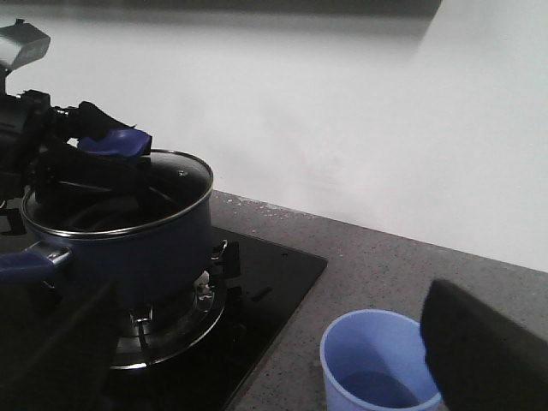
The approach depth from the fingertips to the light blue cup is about 15.6 cm.
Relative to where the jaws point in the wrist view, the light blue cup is 14.7 cm down.
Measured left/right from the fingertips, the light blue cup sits 7.3 cm right.
